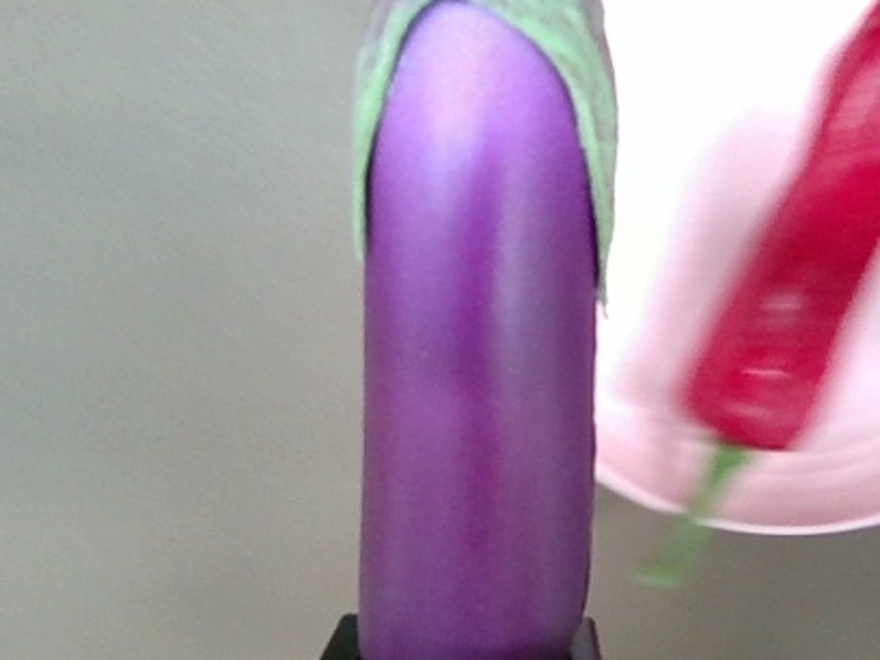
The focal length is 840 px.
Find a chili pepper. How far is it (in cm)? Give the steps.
Location: (762, 365)
Opposite edges: (747, 265), (848, 309)
Apparent span = √((848 - 747)² + (309 - 265)²) = 110 px
True span ≈ 3.1 cm
Depth = focal length × true span / apparent span = 840 × 3.1 / 110 = 23.7 cm
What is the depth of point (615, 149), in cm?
11.4
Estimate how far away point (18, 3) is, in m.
0.290
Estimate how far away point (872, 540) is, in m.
0.289
